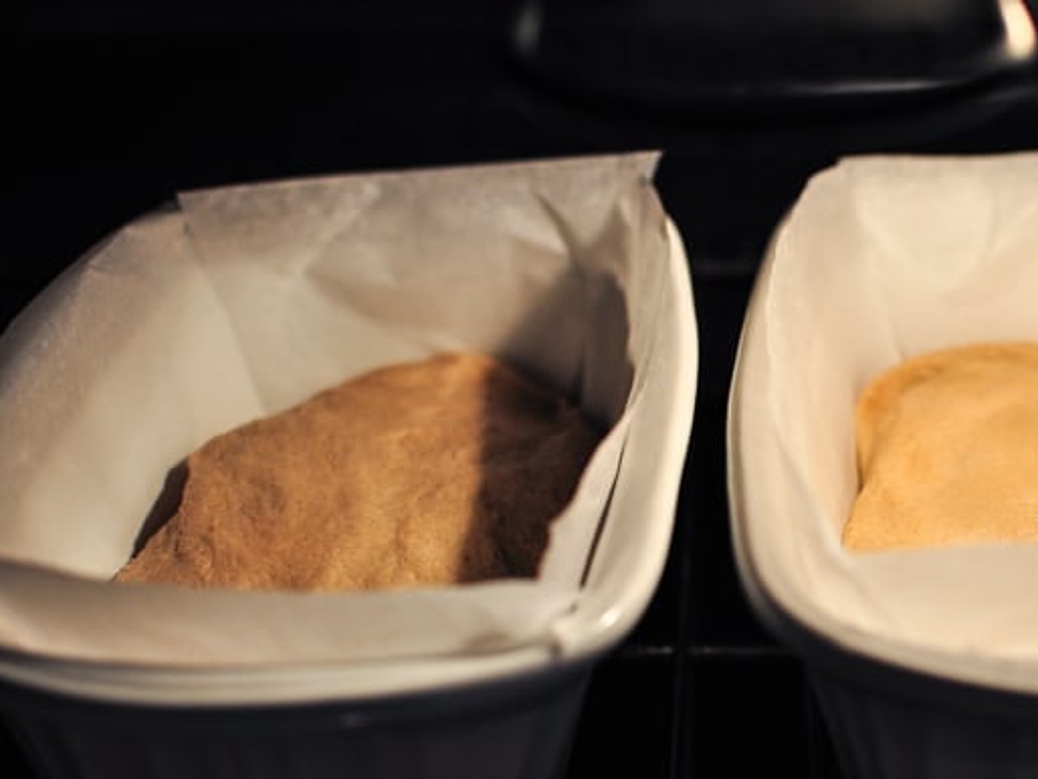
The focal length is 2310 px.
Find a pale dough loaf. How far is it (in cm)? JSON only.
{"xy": [380, 487], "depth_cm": 48.5}
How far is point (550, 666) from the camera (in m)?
0.389
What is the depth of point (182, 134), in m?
0.531
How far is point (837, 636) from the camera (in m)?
0.390
